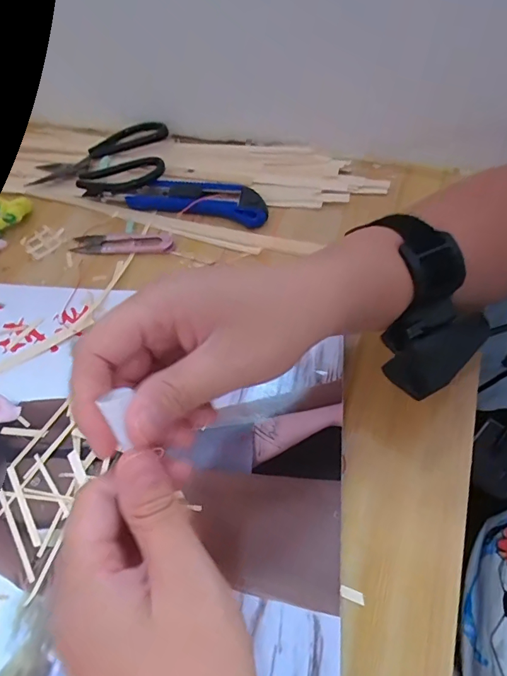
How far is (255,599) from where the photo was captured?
25.0 cm

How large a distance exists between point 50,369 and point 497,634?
358mm

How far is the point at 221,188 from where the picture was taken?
0.42 meters

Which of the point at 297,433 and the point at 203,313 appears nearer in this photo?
the point at 203,313

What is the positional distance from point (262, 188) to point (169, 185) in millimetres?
89

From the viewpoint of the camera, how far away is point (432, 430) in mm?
303

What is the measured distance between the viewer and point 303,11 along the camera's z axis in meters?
0.32

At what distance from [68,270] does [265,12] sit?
0.27 metres

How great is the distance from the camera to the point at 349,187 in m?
0.42

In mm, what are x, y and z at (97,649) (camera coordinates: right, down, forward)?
(-52, 103, 146)

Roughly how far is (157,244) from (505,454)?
1.117 feet

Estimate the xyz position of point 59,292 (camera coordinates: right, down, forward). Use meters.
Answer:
(-0.167, -0.039, 0.379)

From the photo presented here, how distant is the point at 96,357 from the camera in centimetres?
17.9

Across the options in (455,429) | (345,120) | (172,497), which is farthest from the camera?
(345,120)

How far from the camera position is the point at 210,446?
11.85 inches

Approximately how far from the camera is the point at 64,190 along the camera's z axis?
44.7 centimetres

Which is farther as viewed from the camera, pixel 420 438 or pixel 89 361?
pixel 420 438

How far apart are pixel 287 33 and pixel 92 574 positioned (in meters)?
0.39

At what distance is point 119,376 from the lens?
0.19 metres

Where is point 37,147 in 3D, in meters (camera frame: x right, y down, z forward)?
(-0.238, -0.209, 0.485)

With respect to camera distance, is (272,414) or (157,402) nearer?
(157,402)

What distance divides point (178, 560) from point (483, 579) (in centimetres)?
25.1

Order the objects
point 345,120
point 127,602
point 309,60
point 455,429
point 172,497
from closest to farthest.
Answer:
1. point 127,602
2. point 172,497
3. point 455,429
4. point 309,60
5. point 345,120
